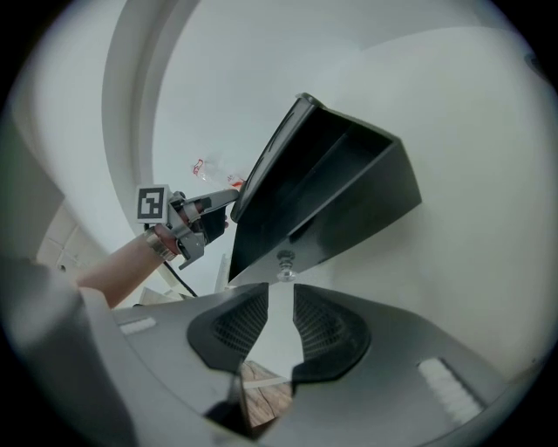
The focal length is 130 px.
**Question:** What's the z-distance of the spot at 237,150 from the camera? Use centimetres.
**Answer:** 47.9 centimetres

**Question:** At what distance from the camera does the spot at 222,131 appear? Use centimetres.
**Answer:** 41.7 centimetres

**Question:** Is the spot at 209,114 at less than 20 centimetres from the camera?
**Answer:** No

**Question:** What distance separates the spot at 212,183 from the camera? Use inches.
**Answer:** 20.2 inches

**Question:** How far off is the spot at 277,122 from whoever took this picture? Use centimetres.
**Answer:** 40.6 centimetres

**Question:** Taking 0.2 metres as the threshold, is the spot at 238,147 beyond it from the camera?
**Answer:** Yes

